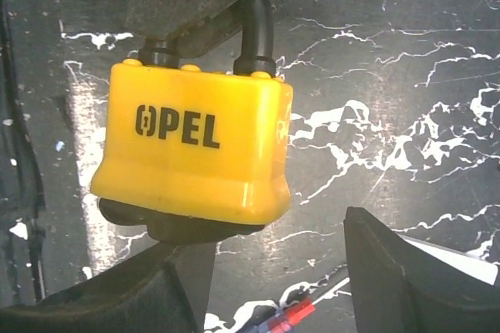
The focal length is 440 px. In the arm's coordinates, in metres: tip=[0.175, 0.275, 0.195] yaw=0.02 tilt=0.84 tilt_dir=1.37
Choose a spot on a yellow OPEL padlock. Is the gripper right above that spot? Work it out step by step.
Yellow OPEL padlock: pixel (193, 165)
Spot straight below the gripper: (224, 171)
Error right in the image ≈ -0.032 m
Error up in the image ≈ 0.022 m
Image right, in the arm's axes = (cos(yaw), sin(yaw)) = (cos(0.02), sin(0.02)) = (1.000, 0.020)
Image up, in the arm's axes = (-sin(yaw), cos(yaw)) = (-0.020, 1.000)
Move = error right * image right + error up * image up = -0.032 * (1.000, 0.020) + 0.022 * (-0.020, 1.000) = (-0.032, 0.021) m
Target = tip + move = (0.175, 0.275) + (-0.032, 0.021) = (0.143, 0.296) m
Length of the move = sqrt((-0.032)^2 + 0.021^2) = 0.038 m
Lined up (within 0.02 m)? 0.038 >= 0.02, so no
